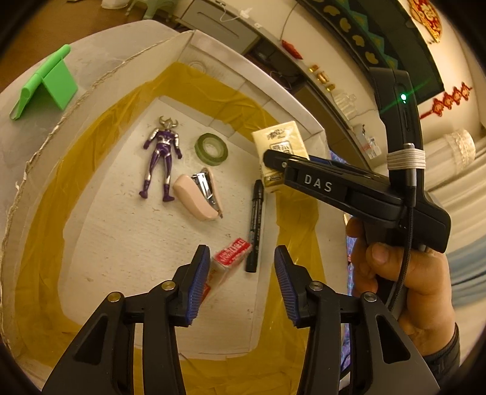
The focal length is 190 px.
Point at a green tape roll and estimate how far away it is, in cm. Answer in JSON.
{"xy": [212, 149], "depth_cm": 25.5}
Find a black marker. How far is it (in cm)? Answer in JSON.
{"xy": [255, 224], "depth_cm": 24.9}
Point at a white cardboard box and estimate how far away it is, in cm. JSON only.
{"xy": [282, 100], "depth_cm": 20.8}
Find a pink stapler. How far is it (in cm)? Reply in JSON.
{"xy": [197, 197], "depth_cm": 19.2}
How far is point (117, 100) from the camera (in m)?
0.10
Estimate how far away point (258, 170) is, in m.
0.30
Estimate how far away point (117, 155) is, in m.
0.17
